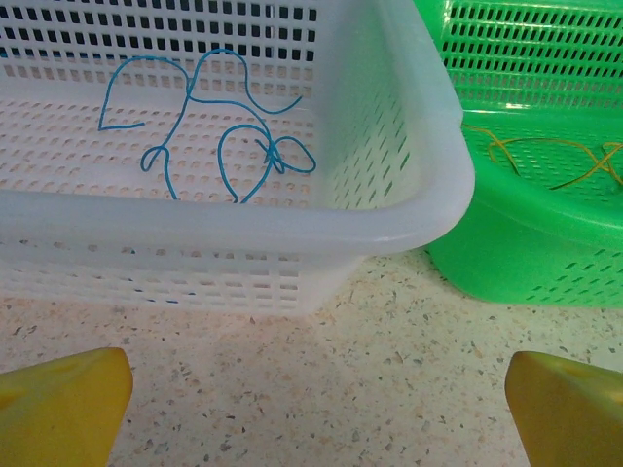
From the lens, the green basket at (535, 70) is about 32 cm away.
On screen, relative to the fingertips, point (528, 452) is lower.
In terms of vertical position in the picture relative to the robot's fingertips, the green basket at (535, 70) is further up.
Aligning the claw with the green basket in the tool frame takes 18 cm to the right and 5 cm up.
